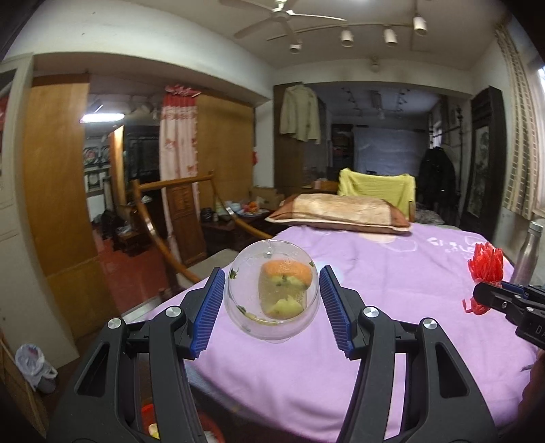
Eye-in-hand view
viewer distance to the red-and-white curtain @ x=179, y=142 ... 1.70 m
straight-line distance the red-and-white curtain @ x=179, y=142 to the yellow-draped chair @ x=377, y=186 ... 1.71 m
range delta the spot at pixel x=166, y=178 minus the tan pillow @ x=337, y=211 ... 0.83 m
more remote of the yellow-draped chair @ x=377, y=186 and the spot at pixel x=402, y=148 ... The spot at pixel x=402, y=148
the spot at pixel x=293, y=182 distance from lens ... 2.69 m
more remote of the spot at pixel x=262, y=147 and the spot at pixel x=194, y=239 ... The spot at pixel x=262, y=147
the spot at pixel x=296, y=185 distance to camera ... 2.67 m
